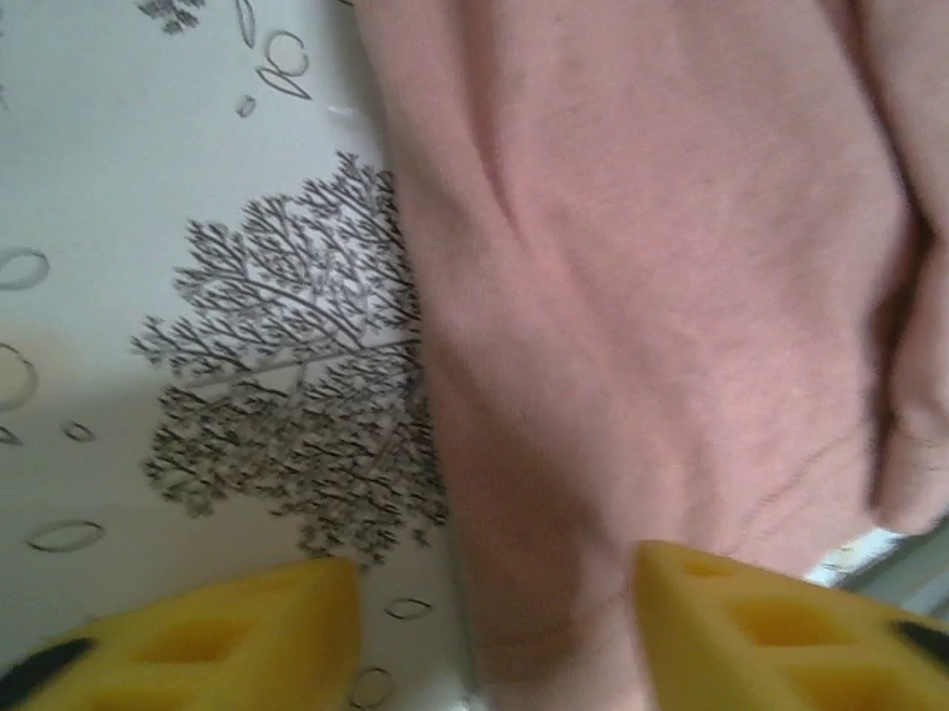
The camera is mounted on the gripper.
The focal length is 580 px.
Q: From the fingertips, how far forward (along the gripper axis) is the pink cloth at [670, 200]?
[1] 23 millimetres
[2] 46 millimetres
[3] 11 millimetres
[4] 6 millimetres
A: 2
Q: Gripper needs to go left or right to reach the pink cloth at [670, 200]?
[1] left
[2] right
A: 2
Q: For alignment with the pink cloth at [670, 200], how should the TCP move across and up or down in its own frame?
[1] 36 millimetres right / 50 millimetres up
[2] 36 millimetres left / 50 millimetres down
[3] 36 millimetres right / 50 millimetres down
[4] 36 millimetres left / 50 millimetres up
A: 1
